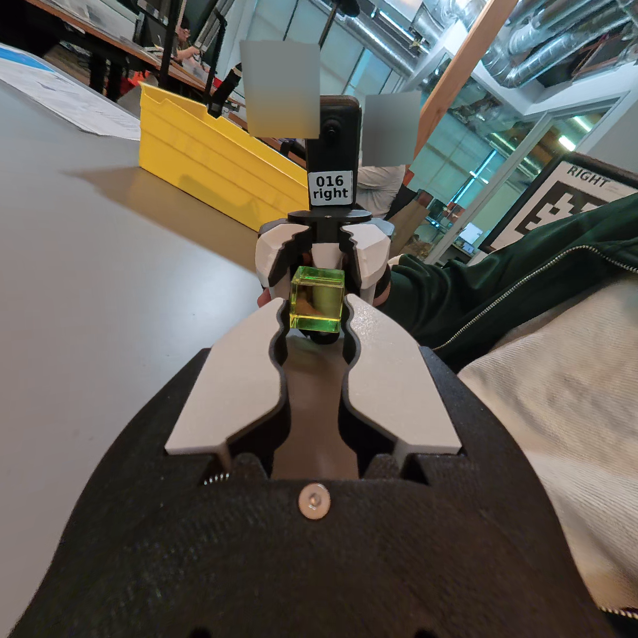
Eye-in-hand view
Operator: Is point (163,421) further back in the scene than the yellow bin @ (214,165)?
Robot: no
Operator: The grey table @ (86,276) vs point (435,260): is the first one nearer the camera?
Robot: yes
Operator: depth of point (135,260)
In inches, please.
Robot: 9.5 in
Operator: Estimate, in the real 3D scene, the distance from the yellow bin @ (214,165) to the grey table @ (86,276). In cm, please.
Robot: 26.7 cm
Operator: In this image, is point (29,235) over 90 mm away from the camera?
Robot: yes
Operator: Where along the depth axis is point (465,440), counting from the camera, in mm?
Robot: 64 mm
